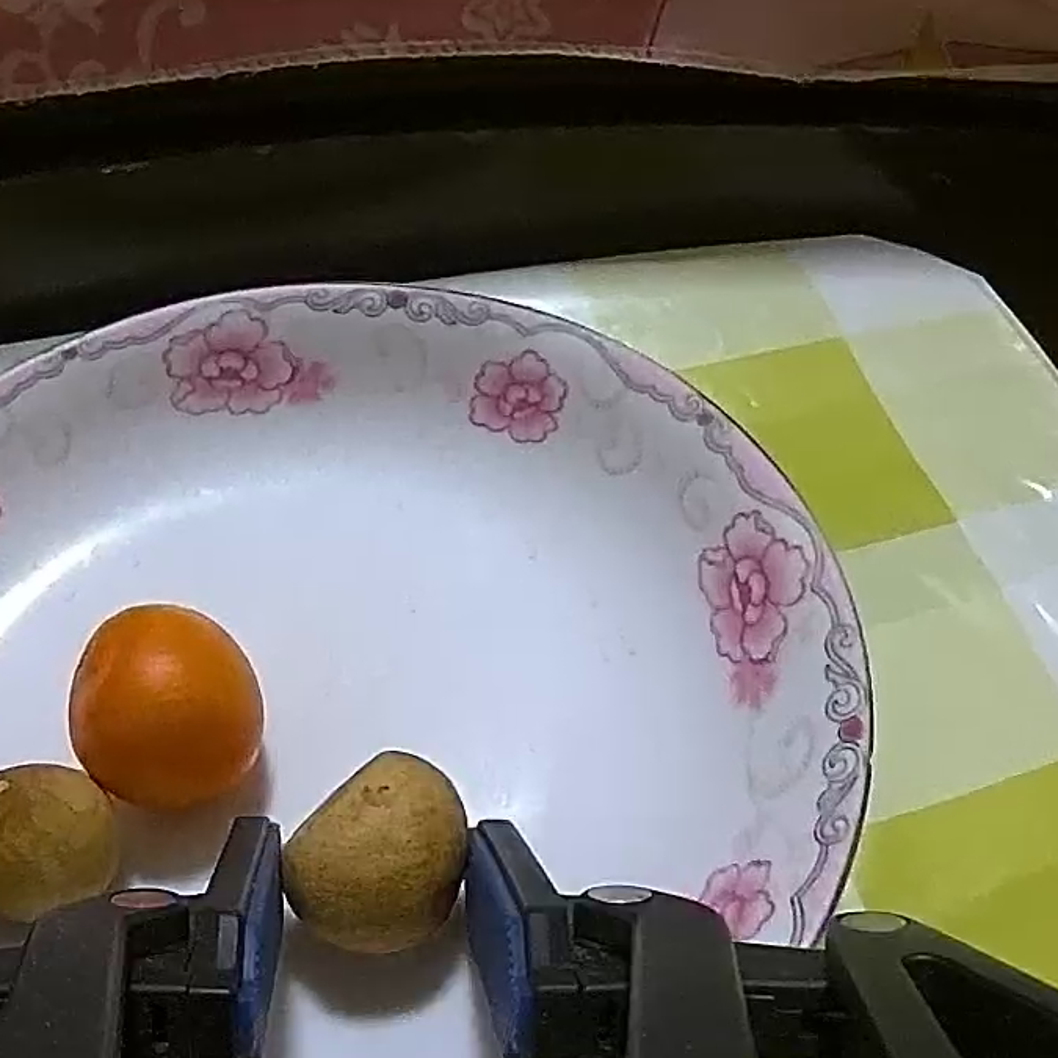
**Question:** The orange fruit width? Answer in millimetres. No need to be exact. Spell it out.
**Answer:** thirty millimetres

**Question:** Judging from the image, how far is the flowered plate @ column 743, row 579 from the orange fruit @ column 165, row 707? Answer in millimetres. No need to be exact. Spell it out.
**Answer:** ninety-four millimetres

